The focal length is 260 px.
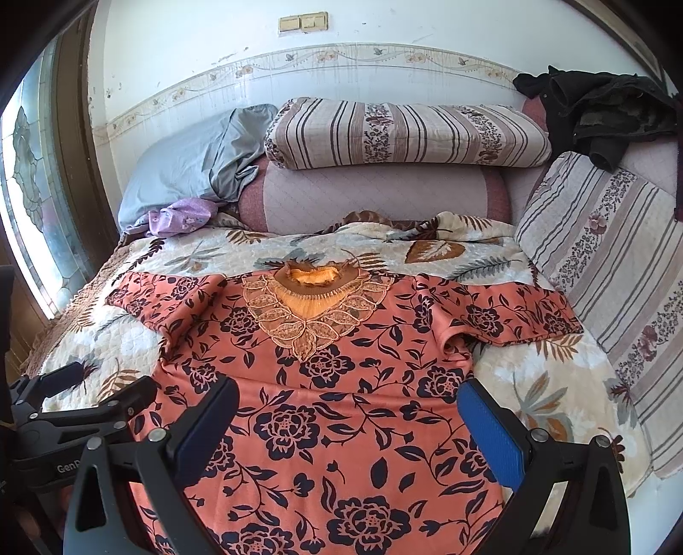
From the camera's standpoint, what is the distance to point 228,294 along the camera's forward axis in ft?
1.55

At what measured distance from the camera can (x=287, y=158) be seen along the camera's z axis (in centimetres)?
56.1

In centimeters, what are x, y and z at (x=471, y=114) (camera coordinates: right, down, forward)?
(33.1, -49.4, 50.9)

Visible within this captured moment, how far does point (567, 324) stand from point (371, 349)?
0.39 m

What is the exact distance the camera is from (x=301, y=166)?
1.966 feet

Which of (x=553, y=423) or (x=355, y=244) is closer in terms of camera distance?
(x=553, y=423)

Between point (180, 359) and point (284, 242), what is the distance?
1.268 feet

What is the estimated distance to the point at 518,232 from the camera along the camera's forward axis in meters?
0.57

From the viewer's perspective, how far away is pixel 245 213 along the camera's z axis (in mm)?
688

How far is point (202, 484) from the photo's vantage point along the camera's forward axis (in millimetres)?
206

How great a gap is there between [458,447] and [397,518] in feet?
0.34

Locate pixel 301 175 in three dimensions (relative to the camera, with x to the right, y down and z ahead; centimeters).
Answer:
(-12.1, -33.4, 63.6)

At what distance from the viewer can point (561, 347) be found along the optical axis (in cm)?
34.0

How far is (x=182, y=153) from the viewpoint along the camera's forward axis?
0.66 meters

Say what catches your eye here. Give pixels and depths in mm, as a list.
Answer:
- striped folded blanket [405, 132]: 484 mm
- leaf-patterned quilt [533, 384]: 298 mm
- orange-pink blouse [341, 384]: 329 mm

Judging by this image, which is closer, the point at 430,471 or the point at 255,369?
the point at 430,471

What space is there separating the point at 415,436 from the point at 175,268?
64.1 centimetres

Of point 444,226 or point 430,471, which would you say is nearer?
point 430,471
